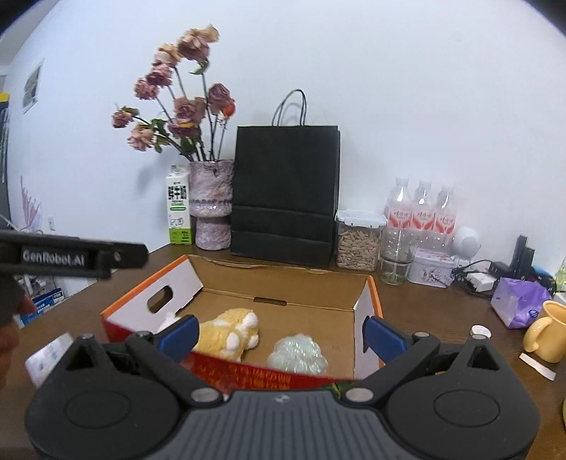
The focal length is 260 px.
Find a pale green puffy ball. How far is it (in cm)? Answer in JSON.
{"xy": [296, 355], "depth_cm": 26.6}
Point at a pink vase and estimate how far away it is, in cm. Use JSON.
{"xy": [211, 203], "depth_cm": 66.2}
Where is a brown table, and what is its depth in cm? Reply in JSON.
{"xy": [425, 300], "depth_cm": 47.9}
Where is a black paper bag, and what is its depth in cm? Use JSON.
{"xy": [287, 190], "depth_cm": 60.5}
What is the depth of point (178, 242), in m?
0.757
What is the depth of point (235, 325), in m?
0.315
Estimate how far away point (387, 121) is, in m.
0.578
